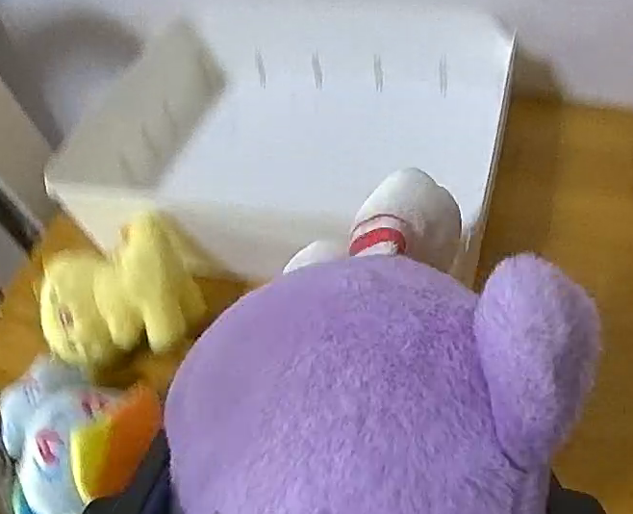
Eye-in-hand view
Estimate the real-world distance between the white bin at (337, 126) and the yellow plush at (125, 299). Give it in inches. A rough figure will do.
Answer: The distance is about 9 in.
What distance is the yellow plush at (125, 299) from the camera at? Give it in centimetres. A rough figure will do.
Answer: Somewhere near 35 cm.
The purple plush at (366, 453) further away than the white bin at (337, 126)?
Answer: No.
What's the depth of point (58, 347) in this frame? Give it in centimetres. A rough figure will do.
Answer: Maybe 36 cm.
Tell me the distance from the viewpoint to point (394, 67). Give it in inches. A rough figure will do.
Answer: 20 in, roughly.
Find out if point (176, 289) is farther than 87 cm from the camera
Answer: No.
